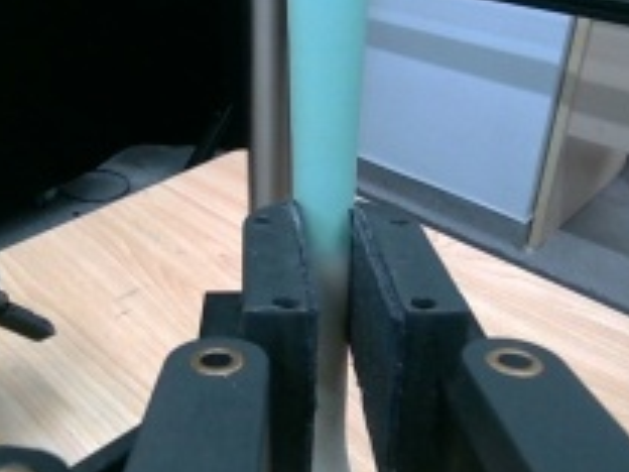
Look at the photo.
Given 4 centimeters, is the teal handle at (x=328, y=34) nearer the camera than that? Write 1 for yes and 0 for no. Answer: 0
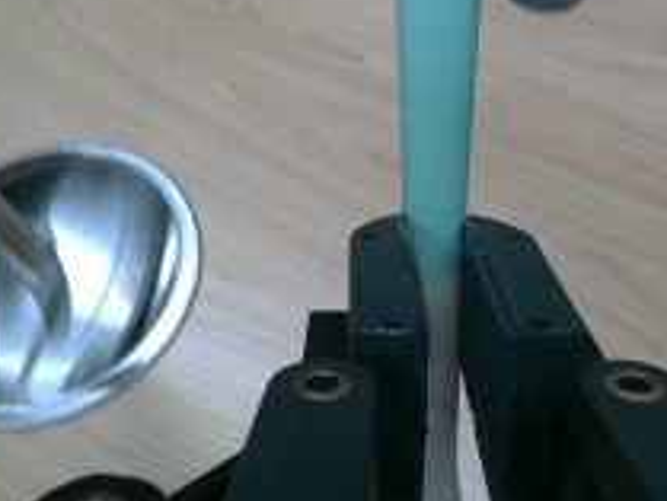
Given 65 centimeters, is point (x=346, y=33) nearer the camera than that? Write 1 for yes and 0 for no. Answer: 1
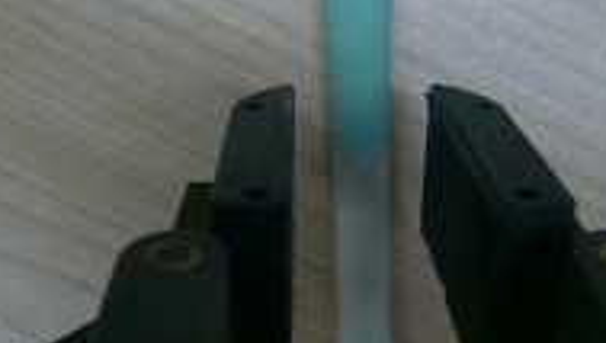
Given 7 centimeters, is point (x=508, y=33) nearer the camera than that? Write 1 for yes and 0 for no. Answer: 0
